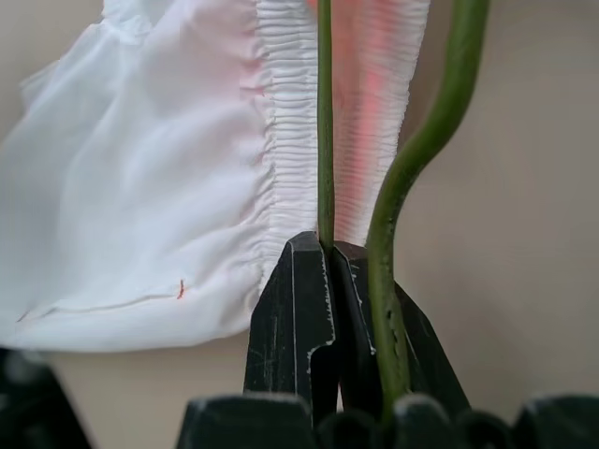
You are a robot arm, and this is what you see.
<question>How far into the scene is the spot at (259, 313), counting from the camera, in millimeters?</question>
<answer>About 65 mm.</answer>
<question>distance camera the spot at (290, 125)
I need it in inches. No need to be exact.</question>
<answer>About 6 in.</answer>
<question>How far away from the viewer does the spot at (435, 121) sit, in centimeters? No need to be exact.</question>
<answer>About 6 cm.</answer>
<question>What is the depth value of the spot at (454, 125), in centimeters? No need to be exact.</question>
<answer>About 6 cm.</answer>
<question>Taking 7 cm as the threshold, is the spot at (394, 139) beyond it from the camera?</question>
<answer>Yes.</answer>
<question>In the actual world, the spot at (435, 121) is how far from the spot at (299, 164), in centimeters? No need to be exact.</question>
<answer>About 8 cm.</answer>
